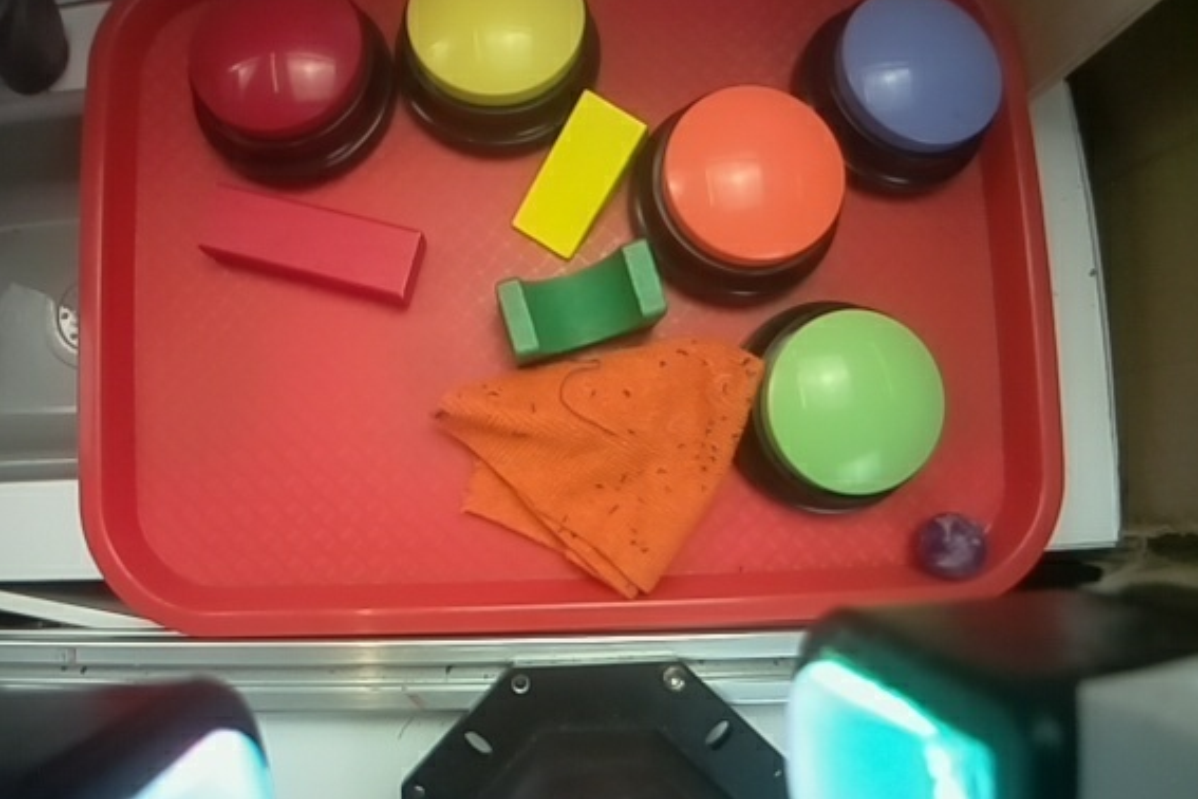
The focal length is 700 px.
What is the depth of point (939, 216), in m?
0.295
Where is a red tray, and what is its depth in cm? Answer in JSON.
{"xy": [277, 506], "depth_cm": 28.7}
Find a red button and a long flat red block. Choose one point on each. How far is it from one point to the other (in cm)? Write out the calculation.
Red button: pixel (279, 58), depth ≈ 25.8 cm
Long flat red block: pixel (313, 244), depth ≈ 27.8 cm
Difference in the image plane ≈ 6.8 cm
Depth difference = 27.8 - 25.8 = 2.0 cm
Distance = sqrt(difference in the image plane^2 + depth difference^2) = sqrt(6.8^2 + 2.0^2) = 7.1 cm
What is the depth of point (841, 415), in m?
0.260
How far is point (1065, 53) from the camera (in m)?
0.270
